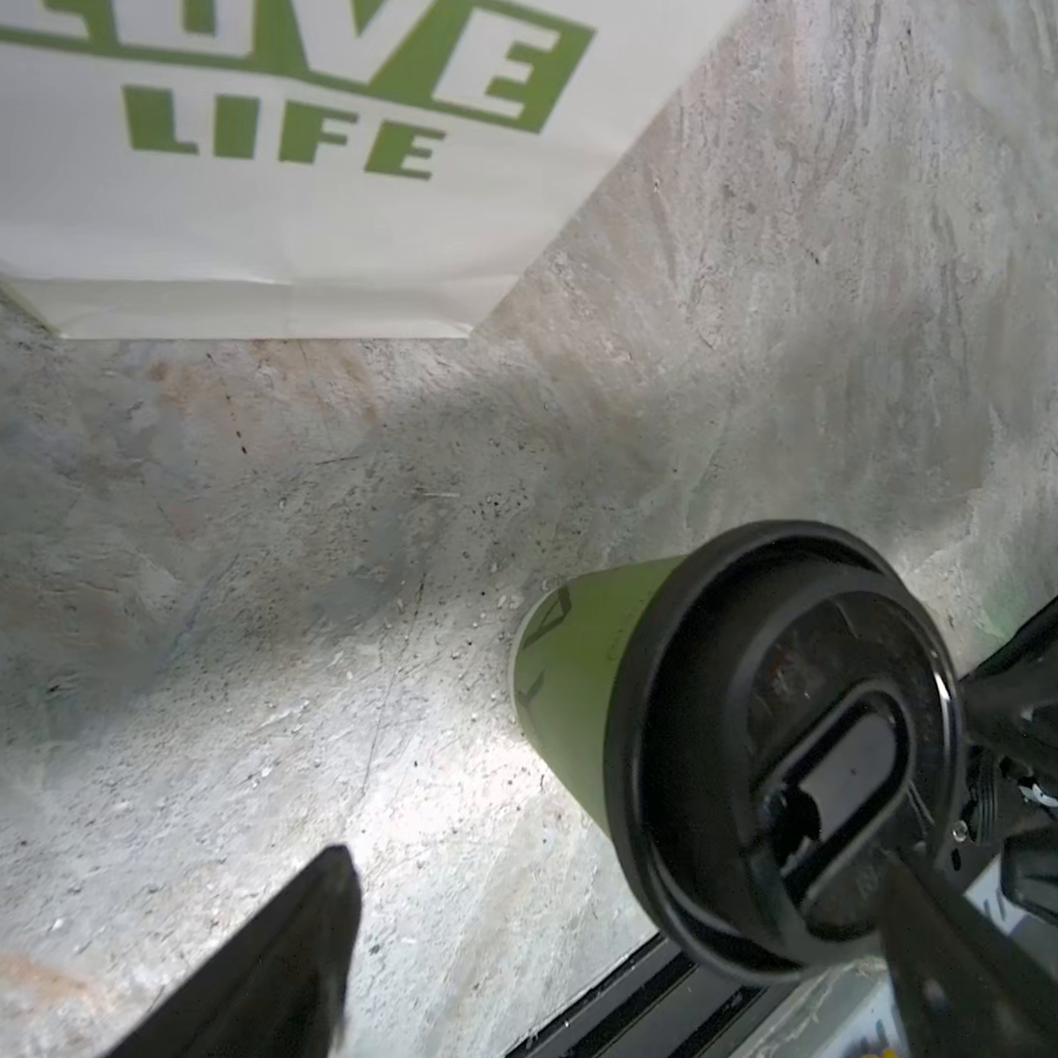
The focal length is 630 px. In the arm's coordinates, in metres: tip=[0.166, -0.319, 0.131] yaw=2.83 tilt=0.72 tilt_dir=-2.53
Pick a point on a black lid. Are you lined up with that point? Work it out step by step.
Black lid: pixel (778, 765)
Spot straight below the gripper: (430, 718)
Gap right in the picture ≈ 0.033 m
Gap up in the picture ≈ 0.011 m (as if seen from straight overhead; perspective puts the point's pixel below the landing spot)
Picture right, in the arm's axes = (cos(yaw), sin(yaw)) = (cos(2.83), sin(2.83)) = (-0.952, 0.307)
Picture up, in the arm's axes = (-sin(yaw), cos(yaw)) = (-0.307, -0.952)
Move = gap right × picture right + gap up × picture up = 0.033 × (-0.952, 0.307) + 0.011 × (-0.307, -0.952) = (-0.035, 0.000) m
New position = tip + move = (0.166, -0.319) + (-0.035, 0.000) = (0.131, -0.319) m
Length of the move = √((-0.035)² + 0.000²) = 0.035 m
Lined up (within 0.02 m)? 0.035 ≥ 0.02, so no
